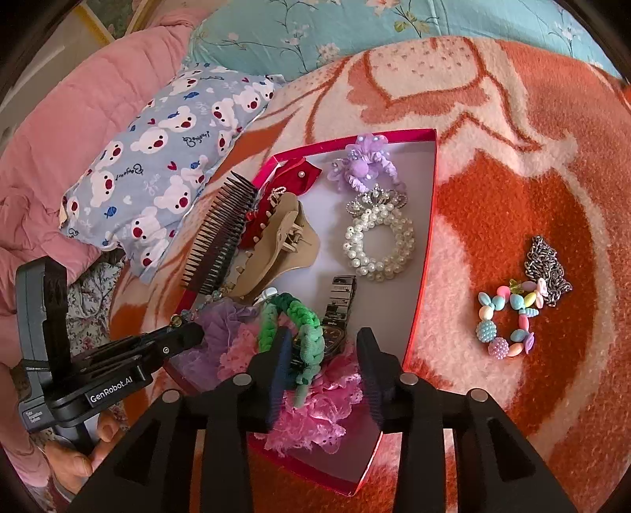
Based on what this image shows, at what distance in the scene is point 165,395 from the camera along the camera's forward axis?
0.211 ft

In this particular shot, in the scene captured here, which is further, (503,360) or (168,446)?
(503,360)

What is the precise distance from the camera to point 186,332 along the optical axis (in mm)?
161

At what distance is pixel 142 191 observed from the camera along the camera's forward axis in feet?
1.062

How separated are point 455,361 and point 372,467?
77mm

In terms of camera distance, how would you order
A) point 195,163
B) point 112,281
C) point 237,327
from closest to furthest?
point 237,327
point 195,163
point 112,281

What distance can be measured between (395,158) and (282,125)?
11.00 inches

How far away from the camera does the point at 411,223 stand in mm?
164

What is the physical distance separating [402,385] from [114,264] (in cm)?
73.5

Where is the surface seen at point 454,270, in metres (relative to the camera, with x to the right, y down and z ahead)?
(0.090, 0.000, 0.145)

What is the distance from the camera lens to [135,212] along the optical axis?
1.066 ft

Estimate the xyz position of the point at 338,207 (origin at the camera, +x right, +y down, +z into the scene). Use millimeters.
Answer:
(17, -58, 220)

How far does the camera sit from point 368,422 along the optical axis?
0.355ft

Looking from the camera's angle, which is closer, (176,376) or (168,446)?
(168,446)

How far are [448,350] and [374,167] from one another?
0.164 m

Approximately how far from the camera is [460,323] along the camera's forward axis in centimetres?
12.7

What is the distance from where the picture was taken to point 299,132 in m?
0.353
